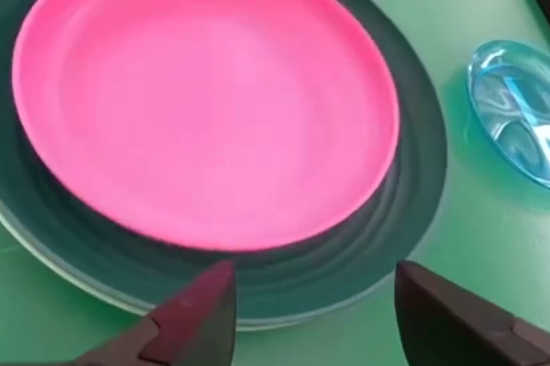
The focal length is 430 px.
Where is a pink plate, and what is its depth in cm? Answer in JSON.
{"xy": [204, 88], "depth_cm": 25.4}
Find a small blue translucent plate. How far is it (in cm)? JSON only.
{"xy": [545, 121], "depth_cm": 37.1}
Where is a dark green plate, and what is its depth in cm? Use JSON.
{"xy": [301, 280], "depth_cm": 20.0}
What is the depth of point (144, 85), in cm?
24.0
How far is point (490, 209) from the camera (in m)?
0.311
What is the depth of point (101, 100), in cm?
22.3
